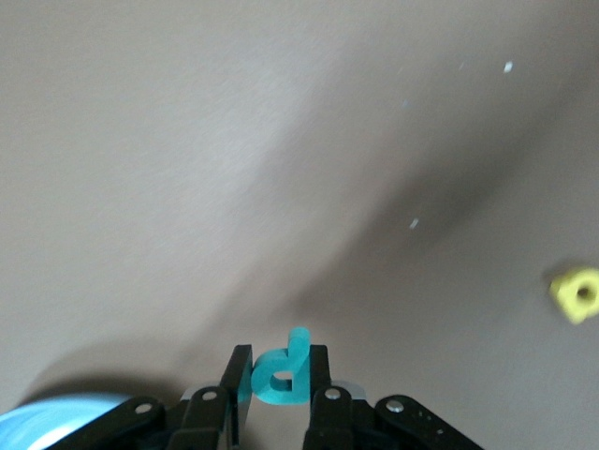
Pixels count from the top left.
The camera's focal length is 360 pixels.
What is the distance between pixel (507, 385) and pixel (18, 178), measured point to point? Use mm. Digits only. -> 304
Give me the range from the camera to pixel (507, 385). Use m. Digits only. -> 0.214
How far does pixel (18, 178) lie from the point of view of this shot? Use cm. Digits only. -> 19.7
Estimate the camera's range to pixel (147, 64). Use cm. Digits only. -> 18.2
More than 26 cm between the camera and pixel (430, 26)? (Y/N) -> N
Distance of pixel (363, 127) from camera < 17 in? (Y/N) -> Y
